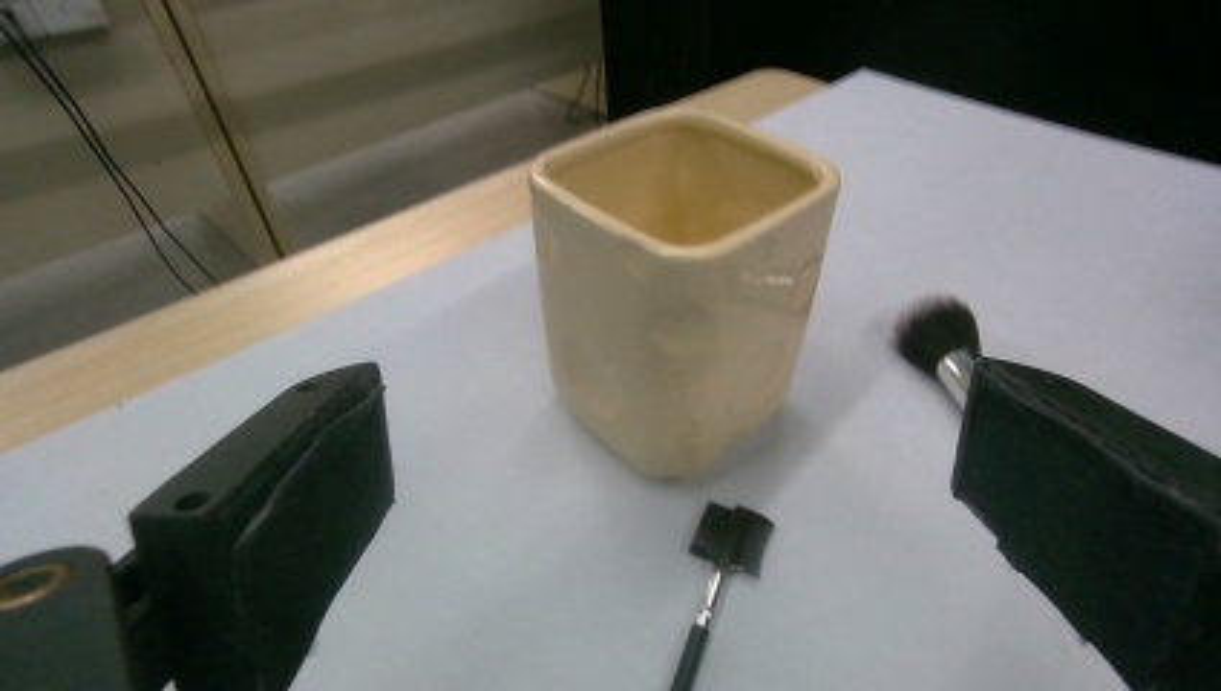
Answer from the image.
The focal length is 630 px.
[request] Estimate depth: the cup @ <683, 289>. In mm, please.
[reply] 172 millimetres
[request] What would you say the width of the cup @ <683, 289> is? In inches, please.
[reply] 4 inches
